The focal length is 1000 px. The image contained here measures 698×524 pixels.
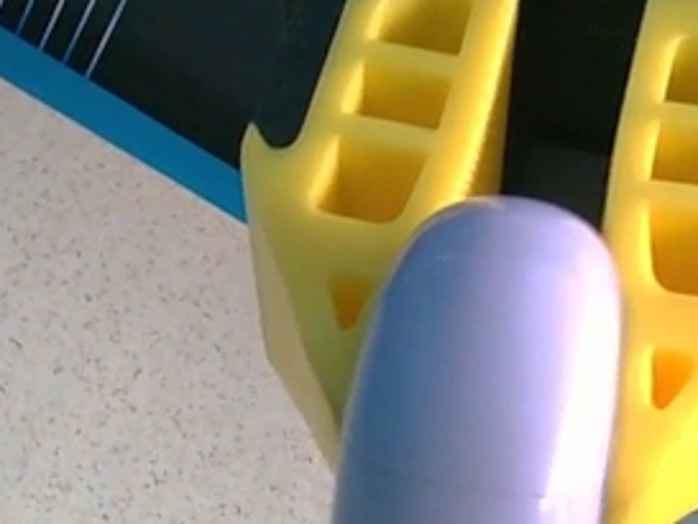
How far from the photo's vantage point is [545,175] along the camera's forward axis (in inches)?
6.37

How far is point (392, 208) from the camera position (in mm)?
114

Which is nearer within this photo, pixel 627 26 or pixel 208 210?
pixel 627 26

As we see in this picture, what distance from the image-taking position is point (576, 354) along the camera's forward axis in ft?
0.250

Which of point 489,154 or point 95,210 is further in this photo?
point 95,210

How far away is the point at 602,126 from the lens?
0.514 feet

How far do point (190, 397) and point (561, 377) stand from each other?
51.0 cm

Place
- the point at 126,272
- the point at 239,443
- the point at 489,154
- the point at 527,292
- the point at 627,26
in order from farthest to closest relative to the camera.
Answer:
the point at 126,272
the point at 239,443
the point at 627,26
the point at 489,154
the point at 527,292

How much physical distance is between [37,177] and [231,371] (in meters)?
0.173

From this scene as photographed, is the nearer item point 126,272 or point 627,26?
point 627,26

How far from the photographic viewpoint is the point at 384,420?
3.00 inches

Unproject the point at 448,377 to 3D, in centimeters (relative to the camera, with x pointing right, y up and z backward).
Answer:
(0.8, -0.9, -7.5)

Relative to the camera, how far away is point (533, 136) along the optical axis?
162 millimetres

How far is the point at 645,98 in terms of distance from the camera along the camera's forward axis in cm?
11.0

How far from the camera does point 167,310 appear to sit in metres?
0.611

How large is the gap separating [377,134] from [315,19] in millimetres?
19

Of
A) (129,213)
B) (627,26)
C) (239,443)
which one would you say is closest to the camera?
(627,26)

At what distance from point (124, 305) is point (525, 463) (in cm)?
54.2

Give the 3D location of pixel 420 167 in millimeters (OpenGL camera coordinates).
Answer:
(8, 10, -111)

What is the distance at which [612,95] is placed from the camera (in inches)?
6.02

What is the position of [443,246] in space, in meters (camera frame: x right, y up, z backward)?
(0.008, 0.001, -0.081)

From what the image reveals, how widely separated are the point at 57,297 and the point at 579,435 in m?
0.530

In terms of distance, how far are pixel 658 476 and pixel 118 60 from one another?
701 millimetres
